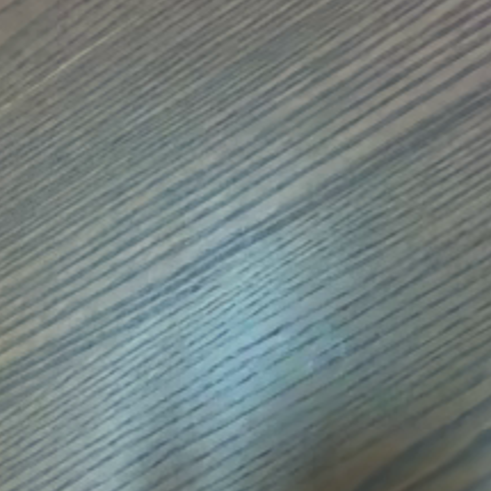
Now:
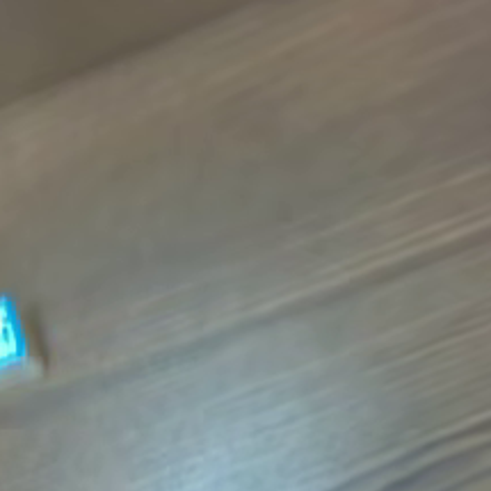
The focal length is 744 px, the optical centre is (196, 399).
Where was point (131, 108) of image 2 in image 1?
out of view
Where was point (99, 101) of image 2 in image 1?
out of view
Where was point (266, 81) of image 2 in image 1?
out of view
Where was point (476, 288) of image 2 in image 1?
out of view
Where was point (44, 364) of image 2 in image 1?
out of view
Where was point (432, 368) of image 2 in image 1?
out of view
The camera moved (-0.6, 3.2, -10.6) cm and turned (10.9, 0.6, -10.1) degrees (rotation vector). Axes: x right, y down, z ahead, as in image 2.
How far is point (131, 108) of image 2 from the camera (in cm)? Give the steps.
Match in image 1: out of view, so can't triangulate
Depth by eye ≈ 39.3 cm
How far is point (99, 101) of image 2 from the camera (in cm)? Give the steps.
Match in image 1: out of view, so can't triangulate
Depth by eye ≈ 39.6 cm
